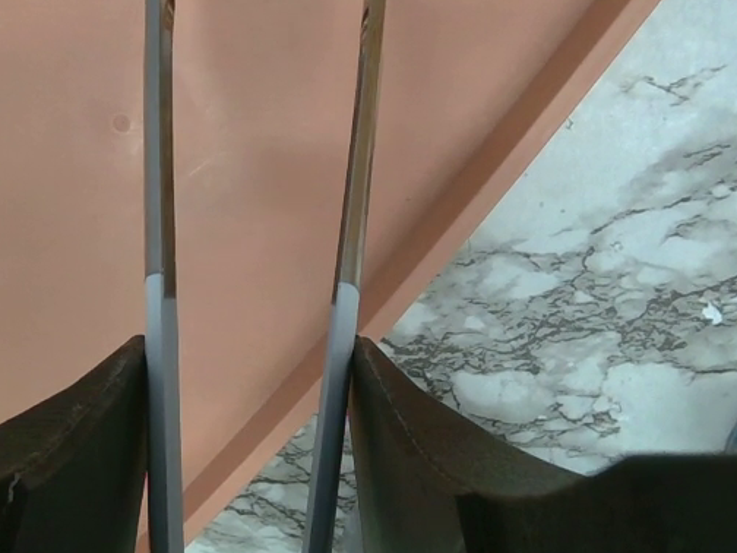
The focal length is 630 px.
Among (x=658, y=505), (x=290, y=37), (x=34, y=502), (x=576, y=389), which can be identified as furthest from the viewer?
(x=576, y=389)

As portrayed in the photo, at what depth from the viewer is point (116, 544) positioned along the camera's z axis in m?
0.105

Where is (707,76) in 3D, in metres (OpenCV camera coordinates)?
(0.116, -0.069, 0.235)

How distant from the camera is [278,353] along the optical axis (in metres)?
0.240

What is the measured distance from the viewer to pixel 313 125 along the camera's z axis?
0.218 metres

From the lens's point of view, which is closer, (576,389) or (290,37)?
(290,37)

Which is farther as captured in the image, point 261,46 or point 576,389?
point 576,389

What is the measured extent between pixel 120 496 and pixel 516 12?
0.611 feet

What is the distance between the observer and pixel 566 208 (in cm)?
24.5

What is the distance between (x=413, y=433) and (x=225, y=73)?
0.529ft

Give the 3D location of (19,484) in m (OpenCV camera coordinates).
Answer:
(-0.038, 0.023, 0.065)

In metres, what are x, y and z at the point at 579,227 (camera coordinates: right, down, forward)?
(0.077, -0.018, 0.247)

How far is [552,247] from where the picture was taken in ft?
0.815

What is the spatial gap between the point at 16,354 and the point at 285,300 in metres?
0.111

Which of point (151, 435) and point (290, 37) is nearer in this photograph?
point (151, 435)

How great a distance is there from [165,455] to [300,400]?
98mm

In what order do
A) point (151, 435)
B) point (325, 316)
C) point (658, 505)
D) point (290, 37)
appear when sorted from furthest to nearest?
point (325, 316)
point (290, 37)
point (151, 435)
point (658, 505)

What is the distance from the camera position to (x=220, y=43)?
0.685 feet

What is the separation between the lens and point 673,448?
273 mm

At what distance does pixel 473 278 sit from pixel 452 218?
0.156 ft

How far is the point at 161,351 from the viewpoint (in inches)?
5.08

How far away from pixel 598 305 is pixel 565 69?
9.5 centimetres

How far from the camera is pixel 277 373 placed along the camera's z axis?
24.2cm
